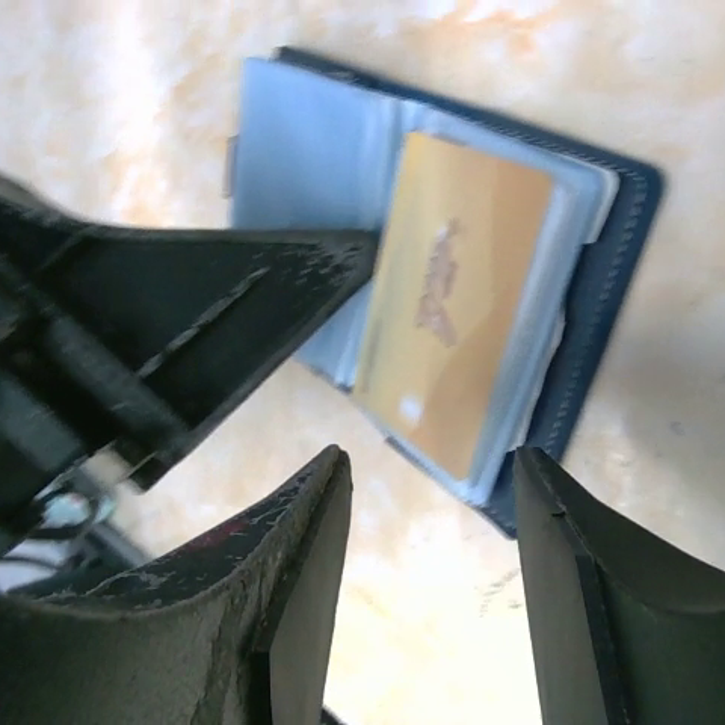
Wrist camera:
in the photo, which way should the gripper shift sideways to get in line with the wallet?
left
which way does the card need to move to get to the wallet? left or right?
left
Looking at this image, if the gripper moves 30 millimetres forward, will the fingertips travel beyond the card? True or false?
False.
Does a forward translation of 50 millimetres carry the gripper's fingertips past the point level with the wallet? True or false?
False.
